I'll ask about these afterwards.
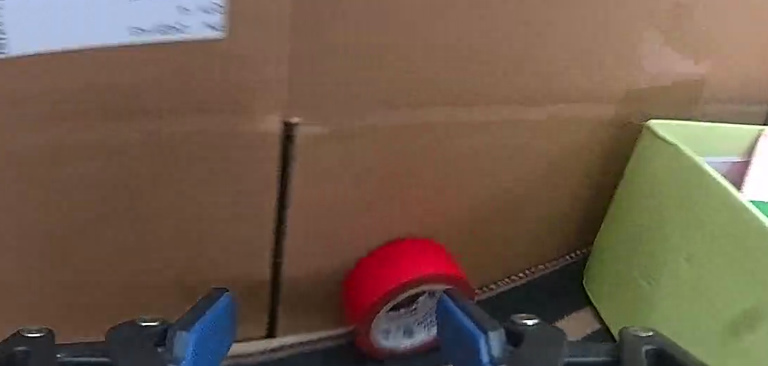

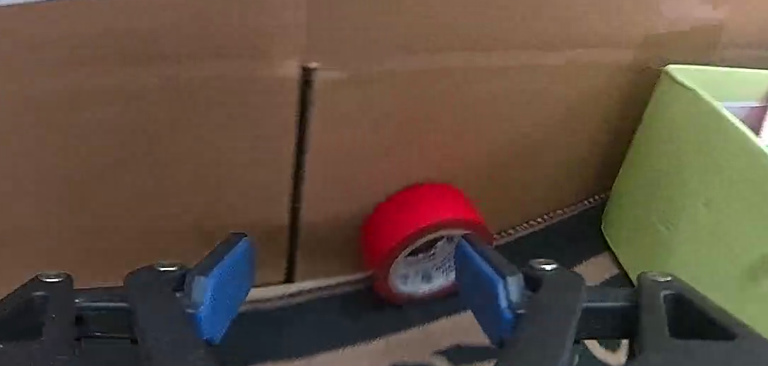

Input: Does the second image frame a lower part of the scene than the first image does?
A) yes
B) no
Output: A)
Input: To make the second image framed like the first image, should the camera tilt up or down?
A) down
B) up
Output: B)
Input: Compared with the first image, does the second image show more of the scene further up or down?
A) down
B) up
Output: A)
